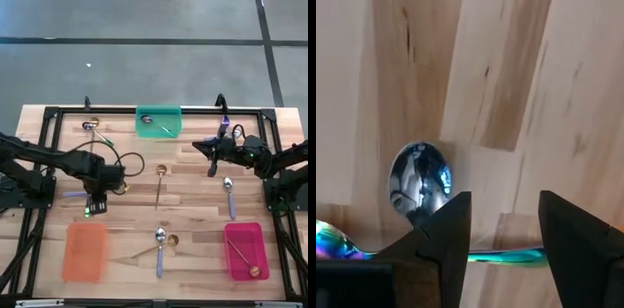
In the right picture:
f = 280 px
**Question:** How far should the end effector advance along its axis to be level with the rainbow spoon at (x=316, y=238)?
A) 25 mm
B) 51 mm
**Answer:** A) 25 mm

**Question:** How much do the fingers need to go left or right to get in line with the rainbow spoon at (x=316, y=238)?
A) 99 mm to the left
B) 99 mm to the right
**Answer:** A) 99 mm to the left

